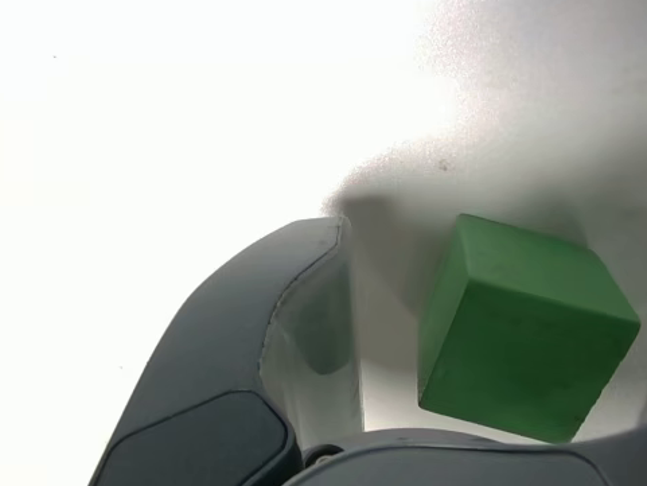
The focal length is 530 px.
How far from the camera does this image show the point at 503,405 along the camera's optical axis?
0.126m

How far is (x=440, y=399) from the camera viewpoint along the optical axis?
12.8 centimetres

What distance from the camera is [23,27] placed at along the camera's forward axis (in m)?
0.148

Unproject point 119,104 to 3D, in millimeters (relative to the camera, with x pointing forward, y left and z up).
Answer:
(153, 58, 39)

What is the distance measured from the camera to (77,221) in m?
0.172

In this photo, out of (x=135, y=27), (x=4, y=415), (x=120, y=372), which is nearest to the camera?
(x=135, y=27)

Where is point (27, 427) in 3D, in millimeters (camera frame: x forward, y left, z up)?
(220, 124, -78)

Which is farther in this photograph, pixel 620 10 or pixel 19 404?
pixel 19 404

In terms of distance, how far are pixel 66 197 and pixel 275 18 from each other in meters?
0.087

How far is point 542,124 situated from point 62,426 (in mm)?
212

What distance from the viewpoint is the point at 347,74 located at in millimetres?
139

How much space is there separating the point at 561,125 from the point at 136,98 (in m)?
0.115

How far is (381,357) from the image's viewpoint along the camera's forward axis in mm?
175

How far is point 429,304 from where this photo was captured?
0.157m

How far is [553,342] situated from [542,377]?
0.010 metres

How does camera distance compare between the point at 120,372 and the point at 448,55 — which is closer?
the point at 448,55

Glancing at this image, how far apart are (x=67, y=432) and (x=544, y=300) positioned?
0.198 m

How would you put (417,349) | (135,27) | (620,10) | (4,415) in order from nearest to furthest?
(620,10) < (135,27) < (417,349) < (4,415)

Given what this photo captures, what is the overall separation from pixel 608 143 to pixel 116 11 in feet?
0.436

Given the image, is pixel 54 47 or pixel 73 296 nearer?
pixel 54 47

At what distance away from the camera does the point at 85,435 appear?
0.216m

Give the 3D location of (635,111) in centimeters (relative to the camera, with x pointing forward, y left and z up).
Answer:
(13.0, -7.9, 3.3)

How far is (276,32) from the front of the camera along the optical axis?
13.7cm
